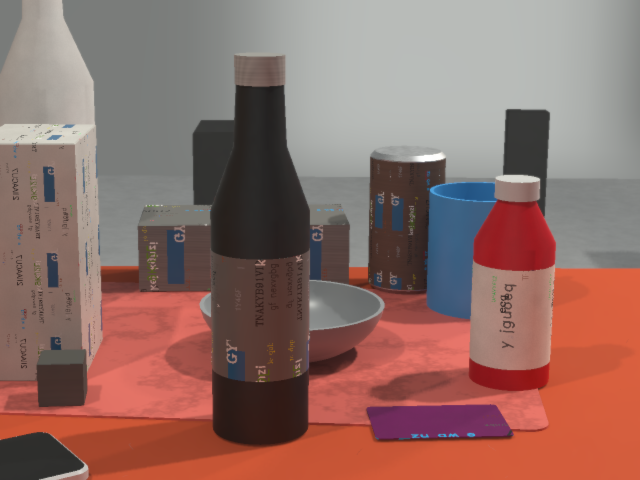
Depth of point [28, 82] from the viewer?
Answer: About 0.947 m
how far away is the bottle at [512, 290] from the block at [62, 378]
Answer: About 0.302 m
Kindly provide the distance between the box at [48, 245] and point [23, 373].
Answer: About 0.093 m
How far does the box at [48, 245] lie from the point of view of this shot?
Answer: About 0.821 m
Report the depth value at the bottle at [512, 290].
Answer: About 0.817 m
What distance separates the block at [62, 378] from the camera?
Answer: About 0.792 m
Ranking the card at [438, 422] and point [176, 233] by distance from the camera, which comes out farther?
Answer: Point [176, 233]
